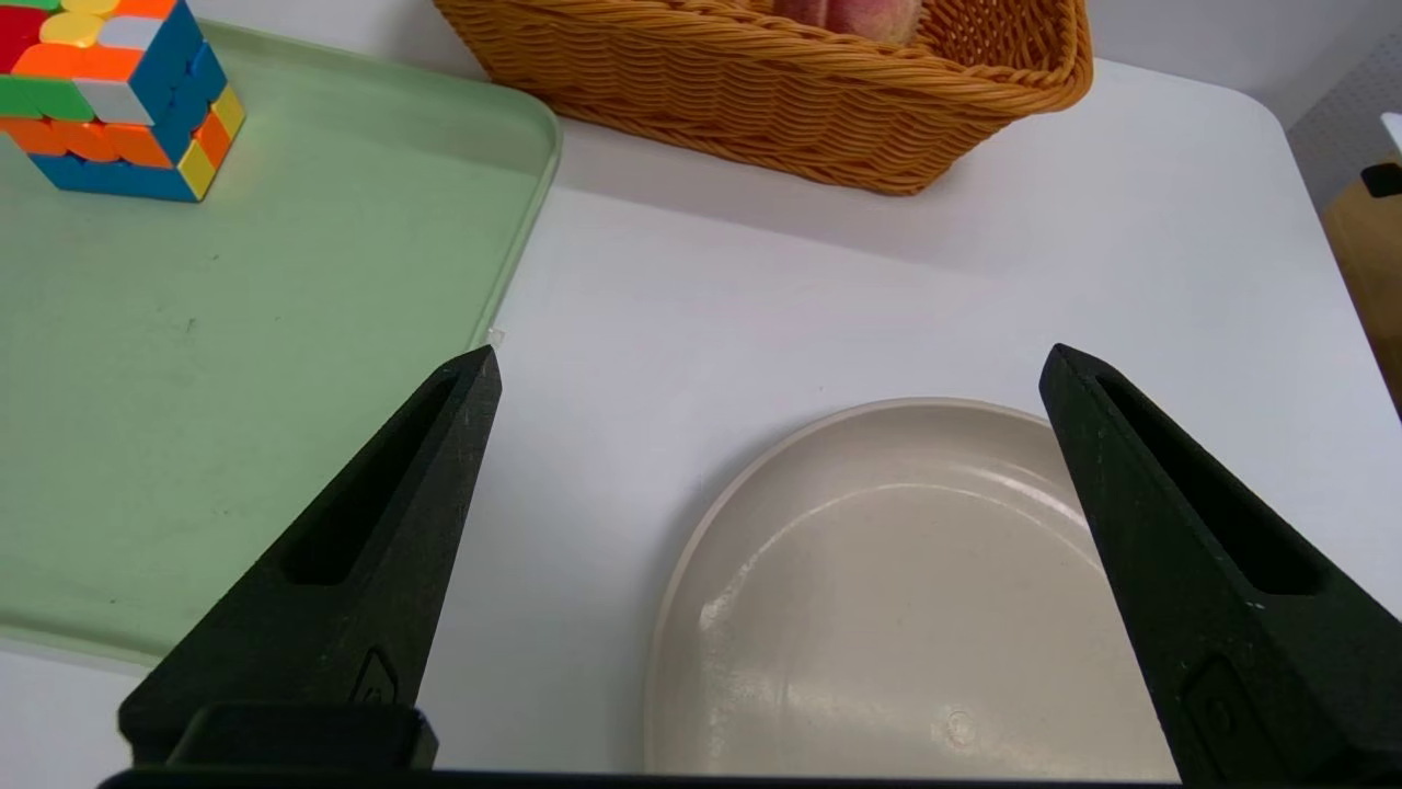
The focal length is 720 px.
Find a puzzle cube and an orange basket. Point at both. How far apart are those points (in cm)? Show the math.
Puzzle cube: at (118, 102), depth: about 25.5 cm
Orange basket: at (849, 111), depth: about 30.4 cm
Gap across the image: about 27.4 cm
Depth gap = 30.4 - 25.5 = 4.9 cm
Total distance = sqrt(gap across the image^2 + depth gap^2) = sqrt(27.4^2 + 4.9^2) = 27.8 cm
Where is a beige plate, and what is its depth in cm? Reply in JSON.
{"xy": [888, 639], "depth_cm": 23.4}
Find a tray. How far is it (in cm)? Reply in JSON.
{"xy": [226, 327], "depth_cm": 26.7}
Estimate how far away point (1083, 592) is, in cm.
25.3
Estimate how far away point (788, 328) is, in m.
0.308
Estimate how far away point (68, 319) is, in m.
0.260
